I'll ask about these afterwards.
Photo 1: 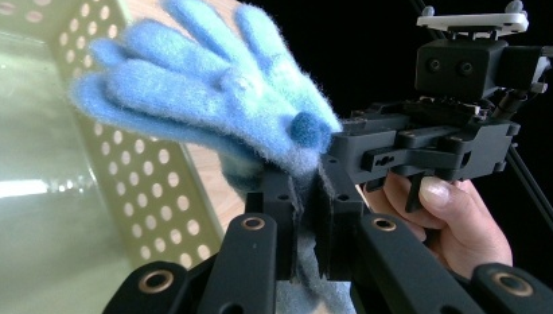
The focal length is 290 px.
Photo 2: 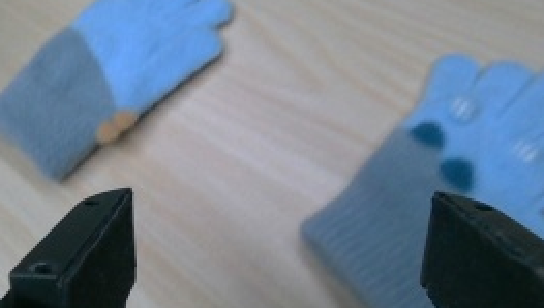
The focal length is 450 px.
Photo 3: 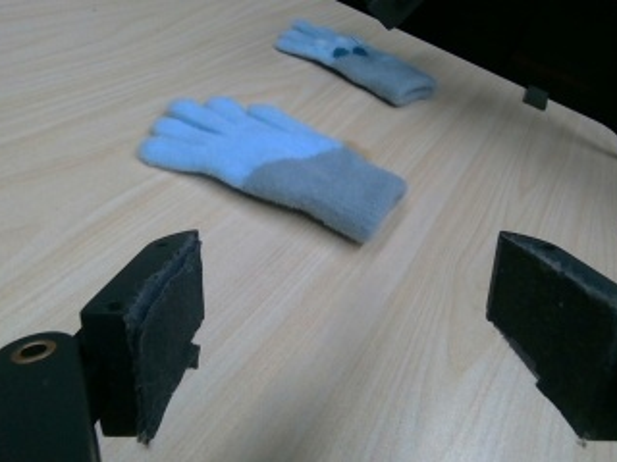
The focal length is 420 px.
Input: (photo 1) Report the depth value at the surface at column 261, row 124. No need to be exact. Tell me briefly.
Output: Maybe 0.09 m.
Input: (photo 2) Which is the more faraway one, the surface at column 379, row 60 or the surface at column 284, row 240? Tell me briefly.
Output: The surface at column 379, row 60, by depth.
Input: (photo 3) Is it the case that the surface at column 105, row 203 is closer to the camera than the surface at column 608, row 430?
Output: no
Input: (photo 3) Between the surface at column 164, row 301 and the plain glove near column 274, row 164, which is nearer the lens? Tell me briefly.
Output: The surface at column 164, row 301, it seems.
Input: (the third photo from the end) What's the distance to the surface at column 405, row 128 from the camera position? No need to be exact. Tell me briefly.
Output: The depth is 0.18 m.
